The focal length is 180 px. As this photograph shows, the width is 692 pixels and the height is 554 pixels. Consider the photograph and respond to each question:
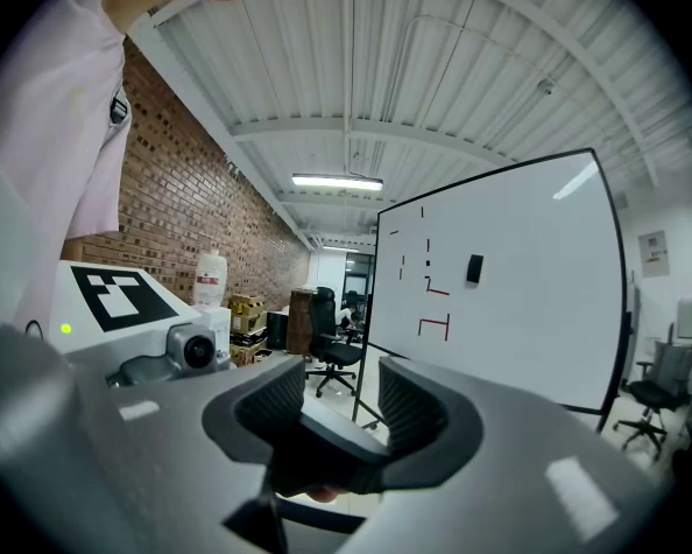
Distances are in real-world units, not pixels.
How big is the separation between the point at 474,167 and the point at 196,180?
3.351 meters

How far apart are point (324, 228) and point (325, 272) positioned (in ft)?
3.633

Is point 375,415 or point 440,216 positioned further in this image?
point 375,415

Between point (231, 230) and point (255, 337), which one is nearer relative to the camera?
point (231, 230)

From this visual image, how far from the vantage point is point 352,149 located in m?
2.004

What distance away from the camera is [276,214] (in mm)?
3145

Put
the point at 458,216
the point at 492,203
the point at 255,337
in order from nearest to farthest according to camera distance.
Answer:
the point at 492,203 → the point at 458,216 → the point at 255,337

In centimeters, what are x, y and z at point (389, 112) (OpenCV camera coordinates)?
(46.6, -168.1, 137.5)

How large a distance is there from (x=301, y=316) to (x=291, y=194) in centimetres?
241.5

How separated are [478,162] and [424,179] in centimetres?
92.0

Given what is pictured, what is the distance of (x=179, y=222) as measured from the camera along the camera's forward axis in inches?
45.12

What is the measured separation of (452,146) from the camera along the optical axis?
1504 millimetres

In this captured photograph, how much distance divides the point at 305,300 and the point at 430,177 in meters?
2.623

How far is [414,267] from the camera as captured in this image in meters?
0.911

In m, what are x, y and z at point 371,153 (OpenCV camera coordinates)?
(0.346, -1.642, 2.036)

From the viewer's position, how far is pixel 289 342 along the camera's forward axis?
2354 mm

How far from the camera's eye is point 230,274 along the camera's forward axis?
6.596 ft

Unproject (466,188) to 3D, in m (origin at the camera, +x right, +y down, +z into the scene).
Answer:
(0.575, -0.414, 0.689)

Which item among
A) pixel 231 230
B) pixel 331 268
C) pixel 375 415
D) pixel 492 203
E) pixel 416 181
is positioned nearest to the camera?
pixel 492 203

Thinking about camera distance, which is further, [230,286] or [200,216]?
[230,286]

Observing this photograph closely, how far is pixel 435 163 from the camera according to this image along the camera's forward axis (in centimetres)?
204.0

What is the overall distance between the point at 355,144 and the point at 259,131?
1176 mm

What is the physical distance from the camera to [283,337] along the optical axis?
2.575 metres
